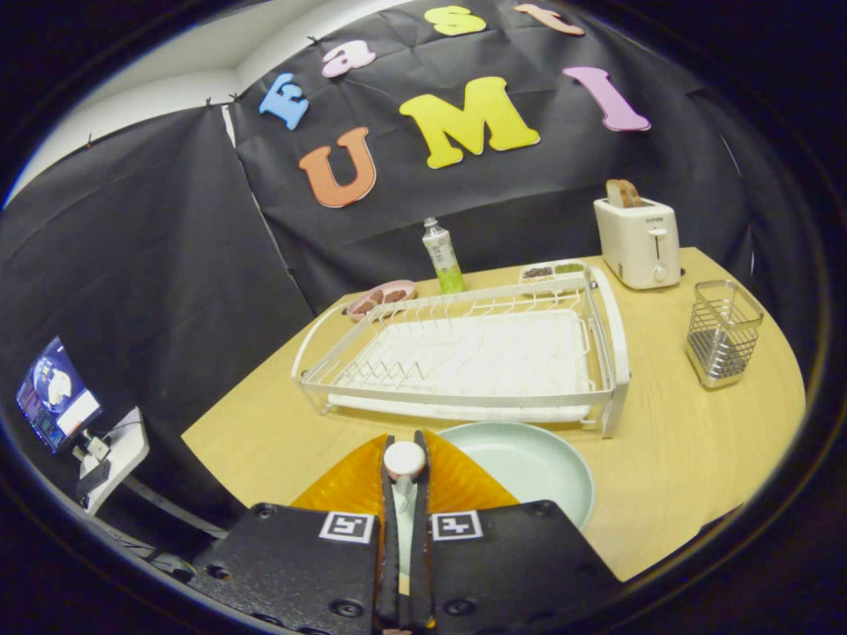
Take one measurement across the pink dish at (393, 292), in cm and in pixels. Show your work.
True size ≈ 21.1 cm
Edges: (347, 312), (414, 283)
Size in pixels = √((414 − 347)² + (312 − 283)²) = 73 px
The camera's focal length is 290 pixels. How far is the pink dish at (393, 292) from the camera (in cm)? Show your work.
Distance = focal length × true size / size in pixels = 290 × 21.1 / 73 = 83.8 cm
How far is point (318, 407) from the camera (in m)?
0.413
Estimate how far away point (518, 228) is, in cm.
69.7
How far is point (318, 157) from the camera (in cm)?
77.6
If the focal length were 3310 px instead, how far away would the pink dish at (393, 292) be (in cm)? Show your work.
Distance = focal length × true size / size in pixels = 3310 × 21.1 / 73 = 956.7 cm
